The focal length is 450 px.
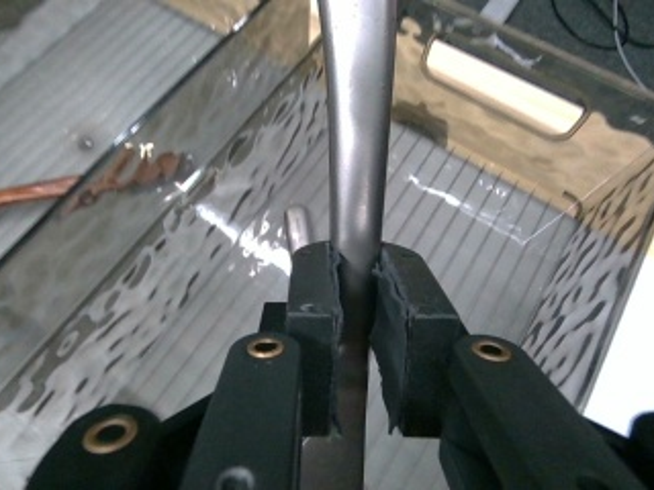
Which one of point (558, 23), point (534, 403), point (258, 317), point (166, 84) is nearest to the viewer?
point (534, 403)

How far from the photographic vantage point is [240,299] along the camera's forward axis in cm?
22.1

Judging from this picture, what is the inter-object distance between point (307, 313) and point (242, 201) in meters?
0.150

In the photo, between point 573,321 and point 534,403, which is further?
point 573,321

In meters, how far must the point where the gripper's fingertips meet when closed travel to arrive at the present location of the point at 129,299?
0.101

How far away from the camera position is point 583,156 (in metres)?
0.226

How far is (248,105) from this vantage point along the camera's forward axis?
0.774ft

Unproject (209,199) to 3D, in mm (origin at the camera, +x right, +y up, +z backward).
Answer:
(-50, 19, -185)

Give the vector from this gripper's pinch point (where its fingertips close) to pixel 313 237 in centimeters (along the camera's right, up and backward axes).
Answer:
(-1.1, 1.0, -12.5)

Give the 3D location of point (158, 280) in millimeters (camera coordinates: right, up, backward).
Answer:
(-71, -15, -183)

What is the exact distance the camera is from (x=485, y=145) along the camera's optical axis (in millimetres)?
252

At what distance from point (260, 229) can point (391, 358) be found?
163mm

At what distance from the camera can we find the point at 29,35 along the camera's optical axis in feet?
0.883

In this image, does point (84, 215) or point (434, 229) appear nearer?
point (84, 215)

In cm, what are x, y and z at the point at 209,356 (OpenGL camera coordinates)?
(-5.6, -5.3, -21.1)

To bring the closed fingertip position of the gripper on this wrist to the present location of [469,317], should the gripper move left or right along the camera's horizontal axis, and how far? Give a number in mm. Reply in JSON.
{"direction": "right", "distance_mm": 67}

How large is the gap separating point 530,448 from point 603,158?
0.213m

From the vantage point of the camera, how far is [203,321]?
217 millimetres

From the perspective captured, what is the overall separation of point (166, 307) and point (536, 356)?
166 millimetres

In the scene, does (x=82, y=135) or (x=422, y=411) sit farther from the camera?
(x=82, y=135)

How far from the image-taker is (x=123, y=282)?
0.161 meters

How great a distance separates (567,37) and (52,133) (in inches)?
50.13

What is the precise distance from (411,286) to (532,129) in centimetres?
18.7

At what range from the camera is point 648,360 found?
0.718 ft

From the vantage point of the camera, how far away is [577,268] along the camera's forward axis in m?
0.208

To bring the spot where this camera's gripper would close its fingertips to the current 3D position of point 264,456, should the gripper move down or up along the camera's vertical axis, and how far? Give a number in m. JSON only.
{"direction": "down", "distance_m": 0.017}

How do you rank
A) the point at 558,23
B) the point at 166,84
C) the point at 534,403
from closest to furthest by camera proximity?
the point at 534,403, the point at 166,84, the point at 558,23
